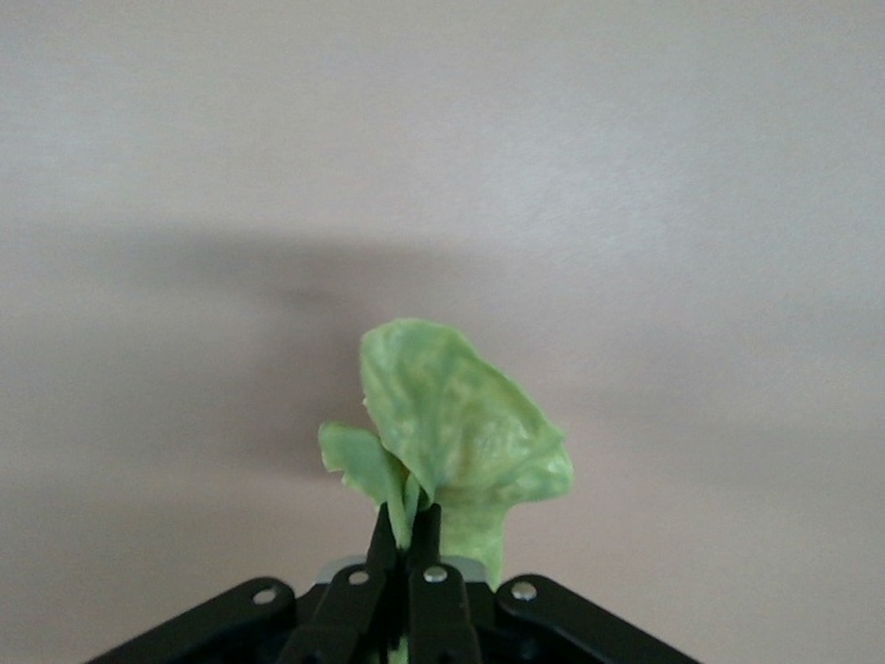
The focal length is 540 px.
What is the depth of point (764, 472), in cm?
32.1
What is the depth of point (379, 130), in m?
0.286
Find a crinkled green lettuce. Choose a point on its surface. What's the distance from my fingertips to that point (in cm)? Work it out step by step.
Where the fingertips would meet: at (410, 529), depth ≈ 16.4 cm
Crinkled green lettuce: at (457, 430), depth ≈ 15.0 cm
Ahead = object depth - fingertip depth = 15.0 - 16.4 = -1.4 cm
Right of the fingertips ≈ 1.4 cm
Down from the fingertips ≈ -3.3 cm
Straight-line distance = sqrt(ahead^2 + right^2 + down^2) = sqrt((-1.4)^2 + 1.4^2 + (-3.3)^2) = 3.8 cm
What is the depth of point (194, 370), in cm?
31.5
